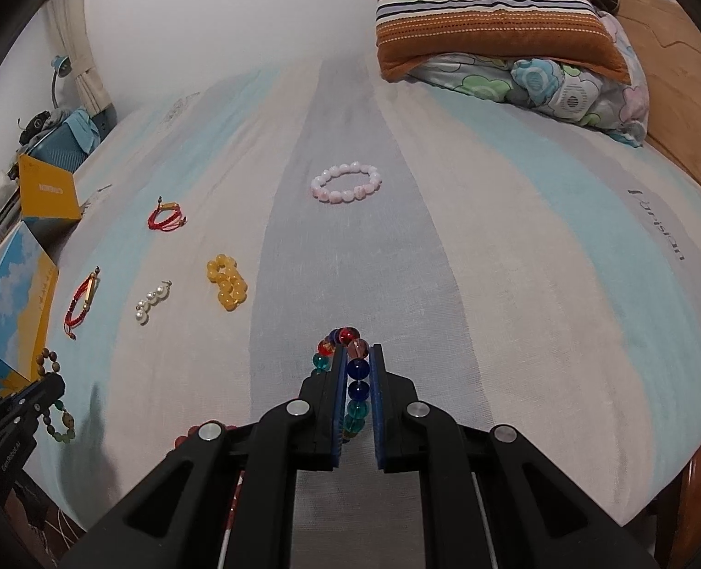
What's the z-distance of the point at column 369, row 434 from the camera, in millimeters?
140
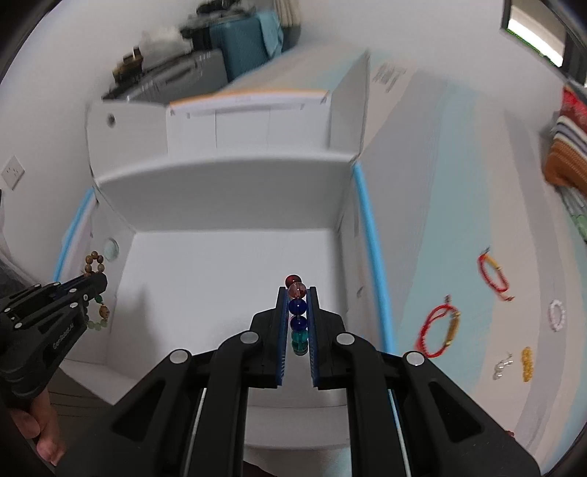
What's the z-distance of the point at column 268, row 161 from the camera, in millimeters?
206
